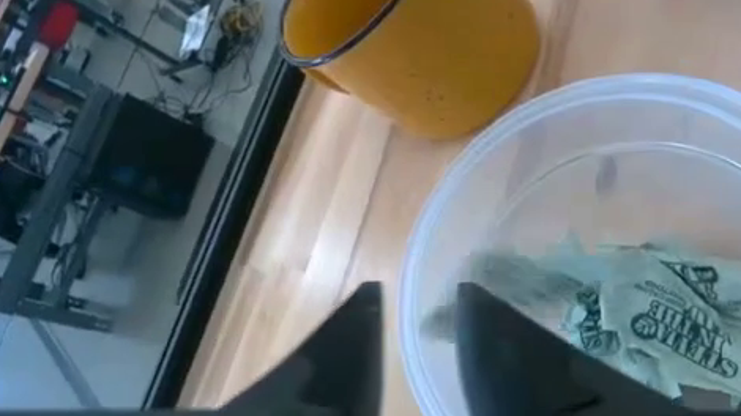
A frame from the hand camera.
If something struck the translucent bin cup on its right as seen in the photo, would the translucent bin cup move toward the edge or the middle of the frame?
the middle
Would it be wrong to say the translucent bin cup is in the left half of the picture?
yes
